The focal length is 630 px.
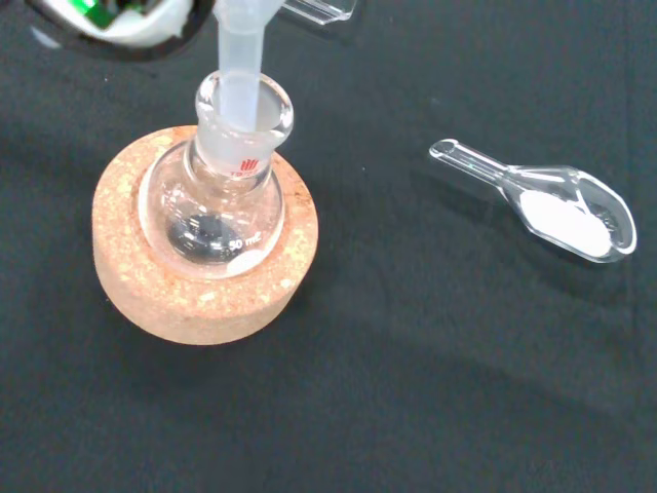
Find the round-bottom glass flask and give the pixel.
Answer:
(217, 200)

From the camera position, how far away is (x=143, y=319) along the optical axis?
0.217 metres

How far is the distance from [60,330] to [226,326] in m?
0.057

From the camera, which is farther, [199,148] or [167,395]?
[167,395]

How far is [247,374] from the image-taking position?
9.05 inches

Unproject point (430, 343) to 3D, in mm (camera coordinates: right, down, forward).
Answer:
(41, 40, 259)

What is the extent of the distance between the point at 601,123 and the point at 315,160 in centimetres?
17.9

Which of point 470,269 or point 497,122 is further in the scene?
point 497,122

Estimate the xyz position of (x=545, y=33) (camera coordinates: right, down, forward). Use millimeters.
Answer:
(130, -131, 385)

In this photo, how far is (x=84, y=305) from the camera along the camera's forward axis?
8.81 inches

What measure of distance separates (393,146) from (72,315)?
16.4cm

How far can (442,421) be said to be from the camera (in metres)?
0.245

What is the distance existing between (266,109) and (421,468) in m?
0.144

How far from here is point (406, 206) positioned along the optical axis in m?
0.289

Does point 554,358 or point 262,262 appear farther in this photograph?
point 554,358

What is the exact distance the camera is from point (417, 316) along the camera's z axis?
263mm

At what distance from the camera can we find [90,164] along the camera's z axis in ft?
0.822

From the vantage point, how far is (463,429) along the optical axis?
0.246m
